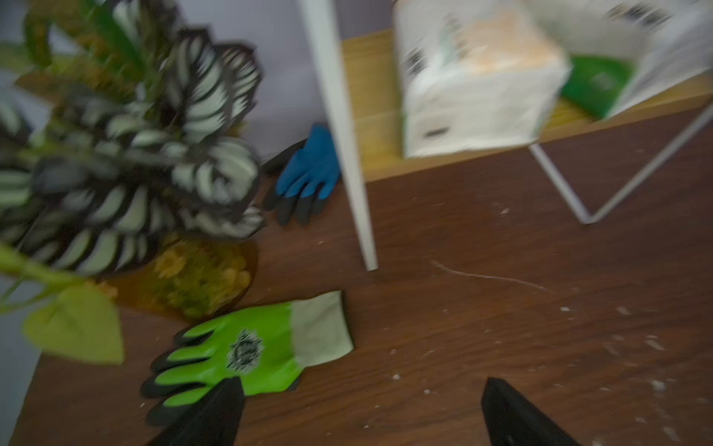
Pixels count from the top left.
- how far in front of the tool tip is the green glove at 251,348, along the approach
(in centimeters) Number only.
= 13.6
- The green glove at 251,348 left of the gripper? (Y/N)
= Y
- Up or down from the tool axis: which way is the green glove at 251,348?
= down
